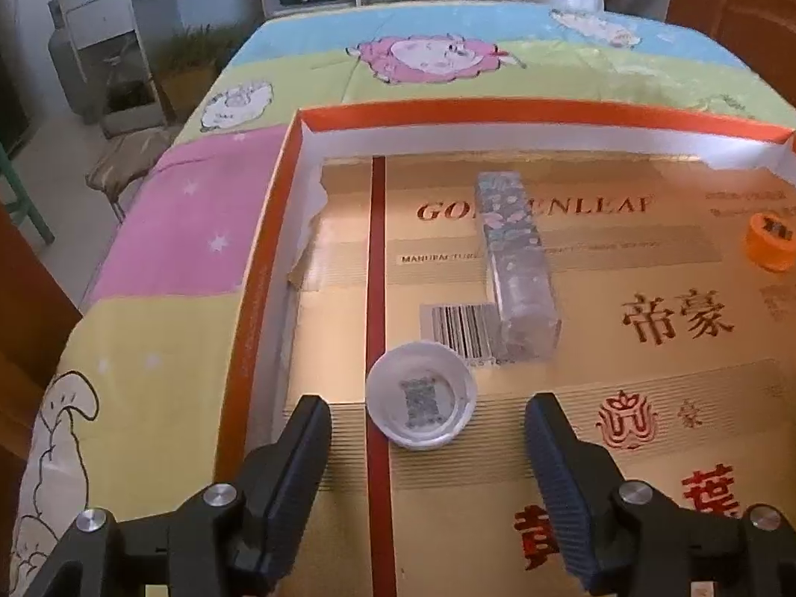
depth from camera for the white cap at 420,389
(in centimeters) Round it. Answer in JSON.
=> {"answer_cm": 13}
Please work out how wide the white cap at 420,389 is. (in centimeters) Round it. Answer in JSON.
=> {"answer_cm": 3}
